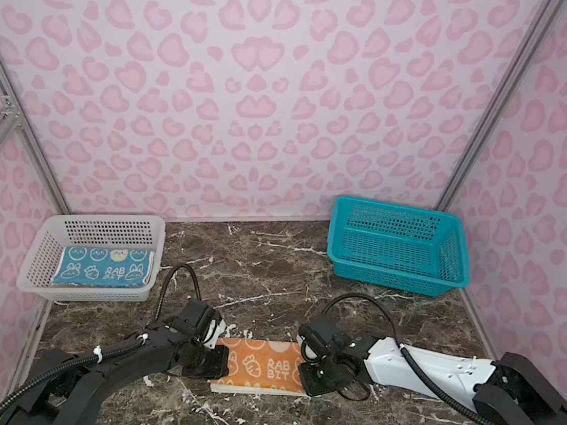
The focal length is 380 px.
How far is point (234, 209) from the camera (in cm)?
123.7
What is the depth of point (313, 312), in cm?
101.5
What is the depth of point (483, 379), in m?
0.474
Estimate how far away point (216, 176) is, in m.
1.149
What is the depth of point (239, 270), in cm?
110.8
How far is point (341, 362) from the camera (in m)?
0.644
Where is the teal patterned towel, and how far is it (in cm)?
(76, 265), 107.1 cm
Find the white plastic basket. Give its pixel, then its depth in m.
(106, 256), 1.087 m
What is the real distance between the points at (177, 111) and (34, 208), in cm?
48.6
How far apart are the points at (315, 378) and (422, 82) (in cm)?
74.9
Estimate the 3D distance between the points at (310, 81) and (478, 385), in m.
0.754
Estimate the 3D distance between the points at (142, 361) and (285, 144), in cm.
73.2
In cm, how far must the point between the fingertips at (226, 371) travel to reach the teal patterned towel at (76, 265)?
51.9
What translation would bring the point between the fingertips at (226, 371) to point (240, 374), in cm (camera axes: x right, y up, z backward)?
3.2, -0.6, -0.2
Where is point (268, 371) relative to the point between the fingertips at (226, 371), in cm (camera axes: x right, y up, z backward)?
9.9, -0.3, -1.0
